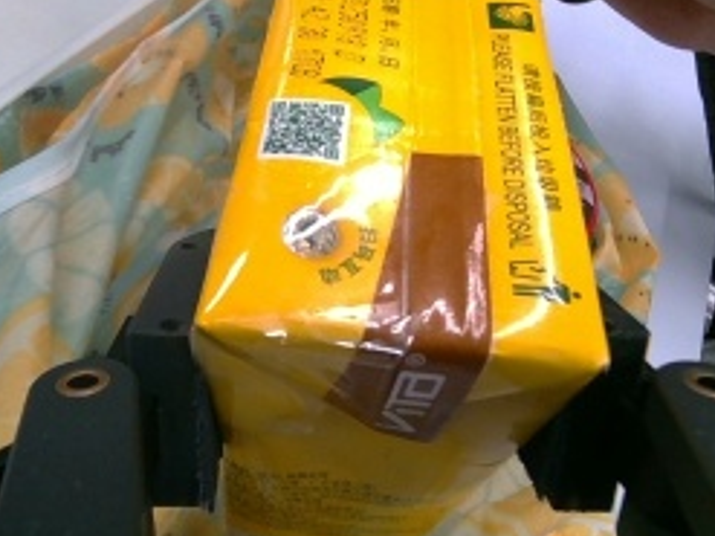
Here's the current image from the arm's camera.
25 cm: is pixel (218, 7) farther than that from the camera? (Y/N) N.
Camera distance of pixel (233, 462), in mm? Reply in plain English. The z-distance from the camera to pixel (233, 462) is 93 mm.
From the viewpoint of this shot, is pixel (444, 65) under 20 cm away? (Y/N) Y.
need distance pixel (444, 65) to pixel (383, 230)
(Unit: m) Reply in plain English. A string stretched from pixel (444, 65) to pixel (383, 230) would measure 0.030 m.
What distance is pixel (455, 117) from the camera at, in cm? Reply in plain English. Relative to the camera, pixel (455, 117) sits at a depth of 8.4 cm.
